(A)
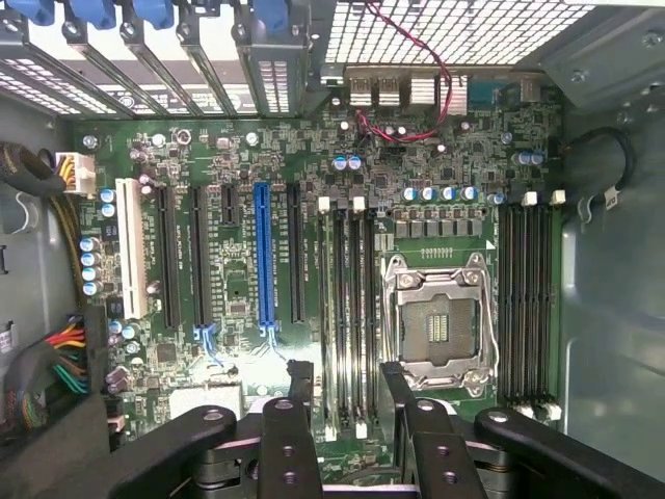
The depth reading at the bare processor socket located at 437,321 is 0.281m.
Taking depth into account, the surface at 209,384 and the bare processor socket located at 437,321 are 0.160m apart.
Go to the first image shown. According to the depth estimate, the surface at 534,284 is 0.285m from the camera.
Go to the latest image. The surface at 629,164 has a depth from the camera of 0.226m.
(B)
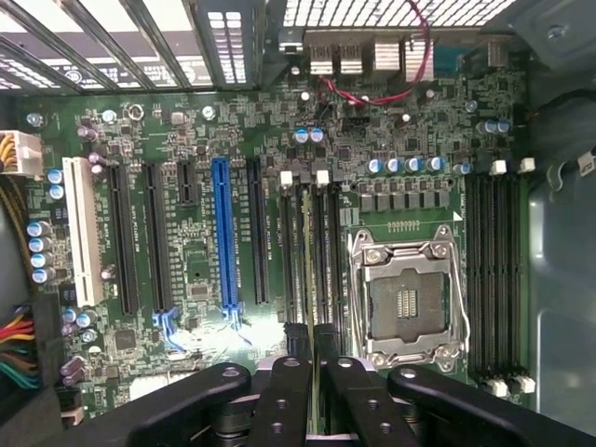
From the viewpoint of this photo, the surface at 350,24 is 0.191m away.
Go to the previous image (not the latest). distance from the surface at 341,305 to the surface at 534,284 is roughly 0.137m
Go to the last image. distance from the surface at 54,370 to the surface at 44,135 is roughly 0.138m
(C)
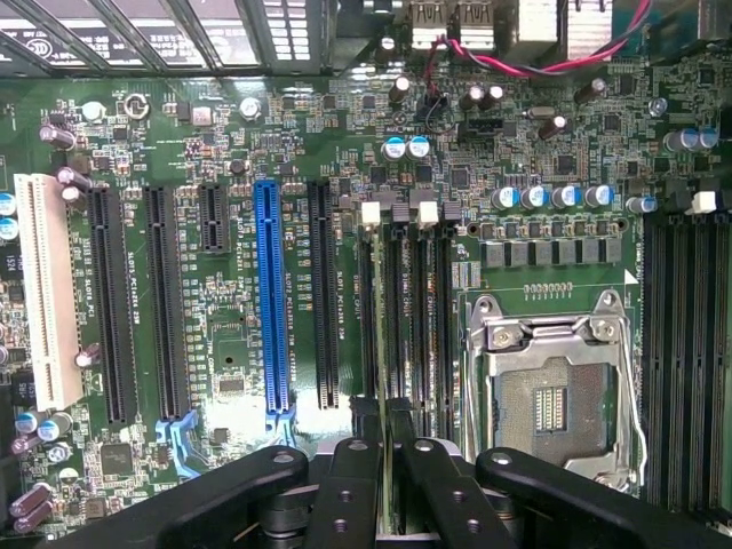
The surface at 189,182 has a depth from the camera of 0.176m.
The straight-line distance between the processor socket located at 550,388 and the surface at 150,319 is 0.169m.
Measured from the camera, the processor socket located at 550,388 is 0.194m away.
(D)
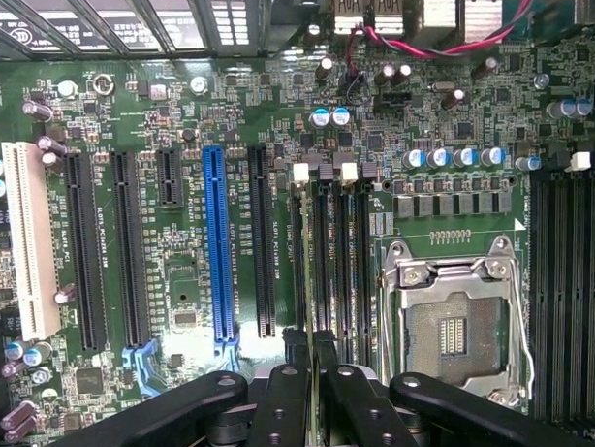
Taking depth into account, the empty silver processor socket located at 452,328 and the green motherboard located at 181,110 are 0.173m apart.
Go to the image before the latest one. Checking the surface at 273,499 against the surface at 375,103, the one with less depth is the surface at 273,499.
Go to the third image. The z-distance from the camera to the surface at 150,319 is 0.179m.
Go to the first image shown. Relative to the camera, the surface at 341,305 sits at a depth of 0.276m.
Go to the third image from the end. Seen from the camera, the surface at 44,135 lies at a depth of 0.215m.
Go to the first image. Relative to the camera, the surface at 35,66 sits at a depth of 0.170m.
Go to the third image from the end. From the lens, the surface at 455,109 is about 0.242m away.
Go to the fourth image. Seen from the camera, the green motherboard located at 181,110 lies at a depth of 0.179m.
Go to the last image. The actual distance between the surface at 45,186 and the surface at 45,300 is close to 0.051m.
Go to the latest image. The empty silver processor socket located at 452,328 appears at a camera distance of 0.196m.
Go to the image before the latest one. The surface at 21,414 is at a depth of 0.171m.
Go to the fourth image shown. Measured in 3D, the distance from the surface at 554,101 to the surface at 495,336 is 0.126m.
